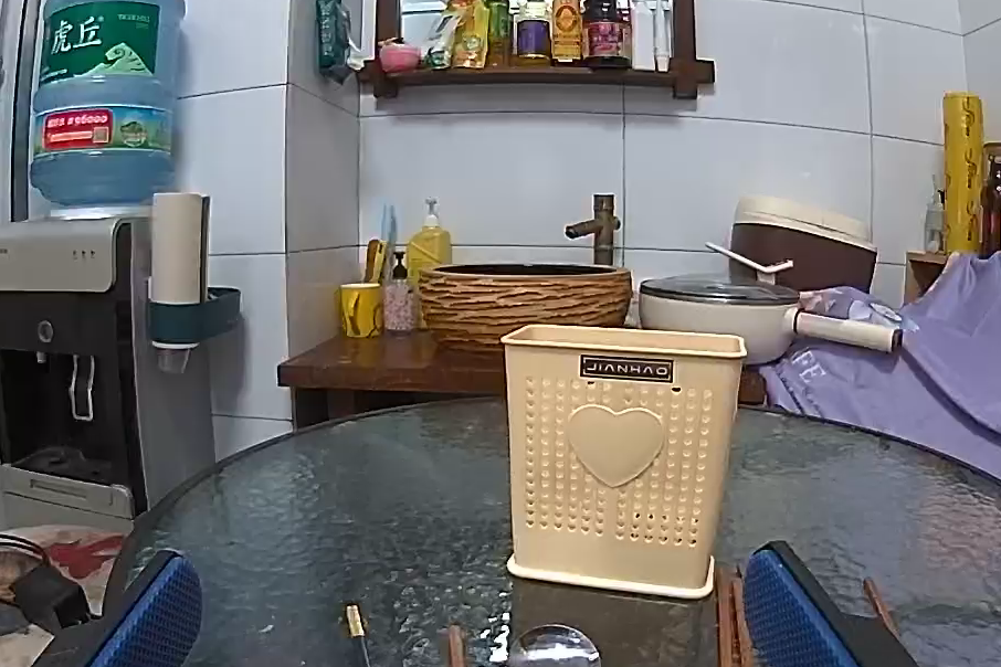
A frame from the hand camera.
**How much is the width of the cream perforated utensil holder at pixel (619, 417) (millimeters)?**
129 mm

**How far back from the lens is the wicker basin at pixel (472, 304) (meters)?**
1.081 m

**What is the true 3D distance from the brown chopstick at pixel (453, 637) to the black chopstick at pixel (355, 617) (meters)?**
0.059 m

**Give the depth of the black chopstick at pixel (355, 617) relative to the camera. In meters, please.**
0.363 m

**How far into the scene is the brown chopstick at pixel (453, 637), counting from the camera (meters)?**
0.347 m

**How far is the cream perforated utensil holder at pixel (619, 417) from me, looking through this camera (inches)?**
14.9 in

